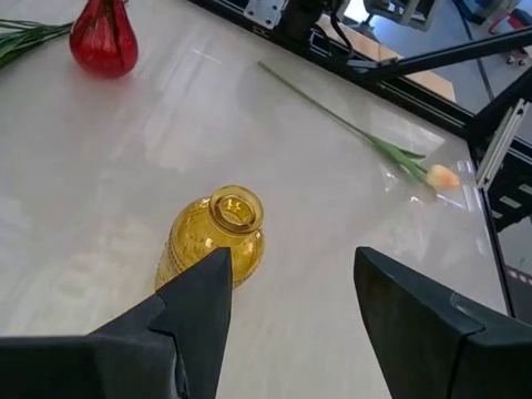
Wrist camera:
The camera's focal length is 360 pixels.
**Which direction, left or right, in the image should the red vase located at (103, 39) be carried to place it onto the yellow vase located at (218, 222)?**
Right

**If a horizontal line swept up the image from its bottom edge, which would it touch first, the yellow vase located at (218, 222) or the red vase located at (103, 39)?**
The yellow vase

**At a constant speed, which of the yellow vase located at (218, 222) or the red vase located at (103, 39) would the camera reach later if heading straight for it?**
The red vase

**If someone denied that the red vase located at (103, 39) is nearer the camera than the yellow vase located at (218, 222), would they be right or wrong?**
Right

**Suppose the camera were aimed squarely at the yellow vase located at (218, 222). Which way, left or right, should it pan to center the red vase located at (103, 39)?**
Left

